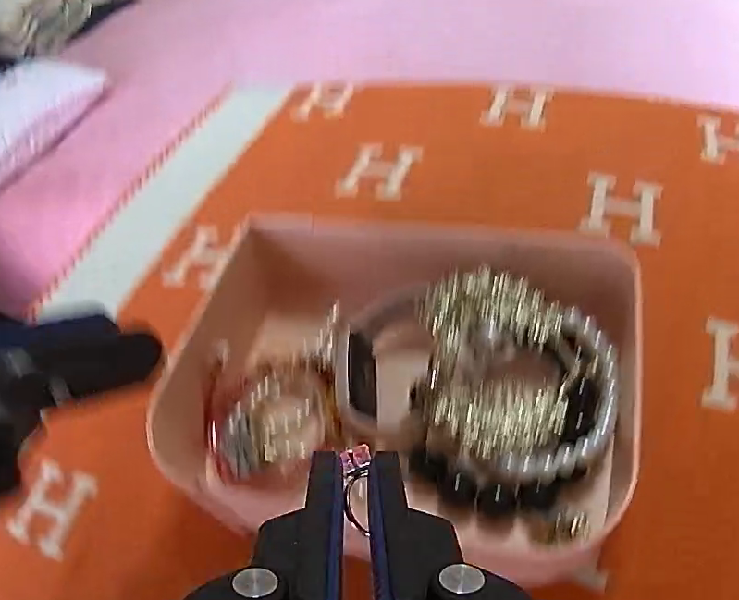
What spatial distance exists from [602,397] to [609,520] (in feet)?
0.230

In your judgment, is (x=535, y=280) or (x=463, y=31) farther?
(x=463, y=31)

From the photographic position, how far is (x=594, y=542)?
16.1 cm

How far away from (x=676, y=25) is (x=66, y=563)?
1003 mm

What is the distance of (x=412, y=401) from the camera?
0.232 meters

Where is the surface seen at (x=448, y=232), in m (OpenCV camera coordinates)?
(0.037, -0.032, 0.265)

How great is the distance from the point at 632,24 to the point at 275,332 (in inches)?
31.28

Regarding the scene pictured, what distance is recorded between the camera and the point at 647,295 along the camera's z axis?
0.909 feet

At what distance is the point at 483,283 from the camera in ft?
0.813

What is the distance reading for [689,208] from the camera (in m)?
0.309

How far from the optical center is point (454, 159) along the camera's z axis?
38.5 cm

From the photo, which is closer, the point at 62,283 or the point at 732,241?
the point at 732,241

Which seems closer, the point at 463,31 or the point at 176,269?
the point at 176,269

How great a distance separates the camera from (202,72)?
959 millimetres

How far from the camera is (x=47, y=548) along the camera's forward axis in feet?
0.816

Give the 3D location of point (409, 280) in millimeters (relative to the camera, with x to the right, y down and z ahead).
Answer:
(20, -10, 288)

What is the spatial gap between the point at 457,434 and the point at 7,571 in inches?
10.05

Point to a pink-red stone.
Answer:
[359,455]
